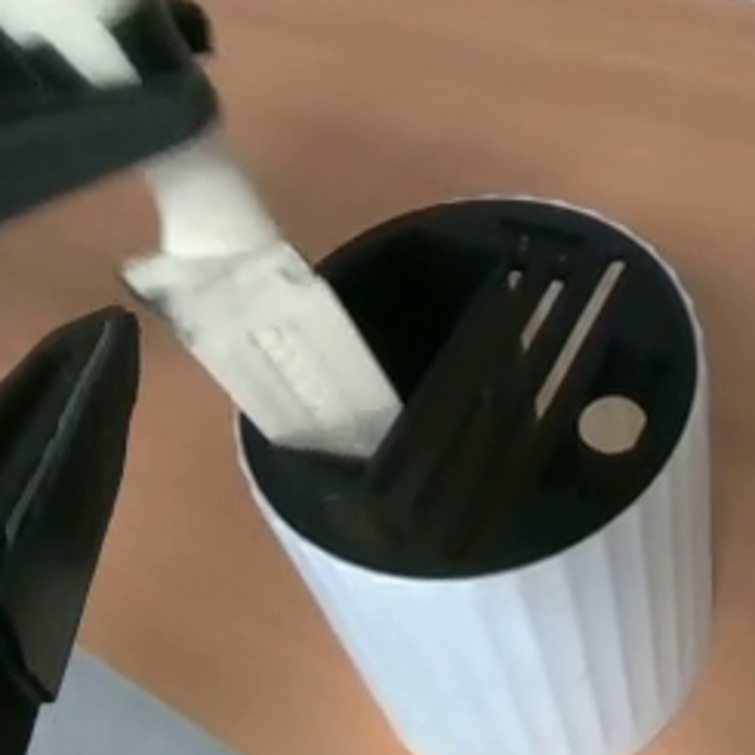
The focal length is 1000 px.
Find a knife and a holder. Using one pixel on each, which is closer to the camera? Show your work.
Knife: pixel (254, 325), depth ≈ 27.2 cm
Holder: pixel (546, 648), depth ≈ 30.6 cm
Compare the depths: 27.2 < 30.6
Closer: knife
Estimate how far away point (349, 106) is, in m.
0.75
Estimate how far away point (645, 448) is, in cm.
28.3
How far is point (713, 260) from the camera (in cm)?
58.3
